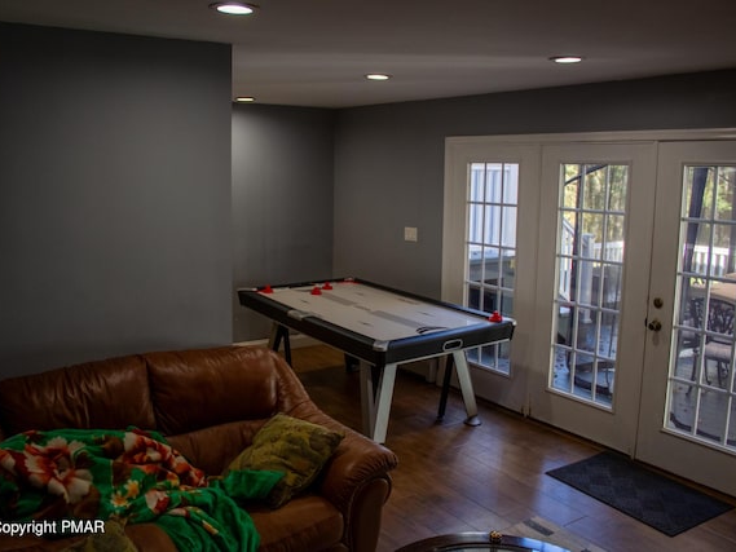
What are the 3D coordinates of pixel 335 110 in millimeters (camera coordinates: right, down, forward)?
(-296, -1515, 6421)

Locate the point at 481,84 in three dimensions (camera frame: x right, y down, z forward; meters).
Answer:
(0.70, -1.18, 4.34)

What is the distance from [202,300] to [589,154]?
2.48m

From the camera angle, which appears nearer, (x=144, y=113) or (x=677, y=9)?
(x=677, y=9)

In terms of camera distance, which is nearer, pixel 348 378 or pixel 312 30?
pixel 312 30

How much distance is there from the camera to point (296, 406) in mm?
3246

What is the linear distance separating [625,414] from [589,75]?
198 centimetres

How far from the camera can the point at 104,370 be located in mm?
2895

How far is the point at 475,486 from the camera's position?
12.5ft

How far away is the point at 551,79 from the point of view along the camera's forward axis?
405cm

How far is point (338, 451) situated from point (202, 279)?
1074mm

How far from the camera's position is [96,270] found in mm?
3036

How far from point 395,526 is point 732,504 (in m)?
1.76

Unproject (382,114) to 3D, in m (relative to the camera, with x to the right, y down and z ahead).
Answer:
(0.12, -1.35, 5.87)

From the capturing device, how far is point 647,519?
349 cm

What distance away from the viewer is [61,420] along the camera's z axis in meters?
2.71

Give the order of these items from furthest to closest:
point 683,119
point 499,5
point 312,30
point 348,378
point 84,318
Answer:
point 348,378 > point 683,119 > point 84,318 > point 312,30 > point 499,5

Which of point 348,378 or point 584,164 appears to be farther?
point 348,378

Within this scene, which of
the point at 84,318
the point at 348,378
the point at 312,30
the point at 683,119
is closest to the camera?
the point at 312,30

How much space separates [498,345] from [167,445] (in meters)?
2.84

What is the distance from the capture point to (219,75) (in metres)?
3.20

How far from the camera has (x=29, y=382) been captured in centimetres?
274

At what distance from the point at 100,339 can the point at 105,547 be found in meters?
1.19
